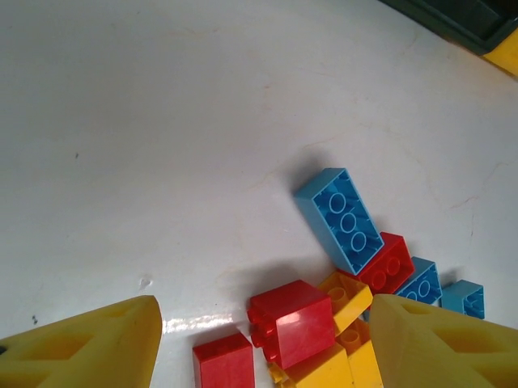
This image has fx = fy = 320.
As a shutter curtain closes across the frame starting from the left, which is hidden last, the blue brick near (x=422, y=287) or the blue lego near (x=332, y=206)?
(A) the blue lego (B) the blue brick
B
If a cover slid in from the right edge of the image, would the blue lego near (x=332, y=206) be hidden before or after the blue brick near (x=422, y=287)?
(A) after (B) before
A
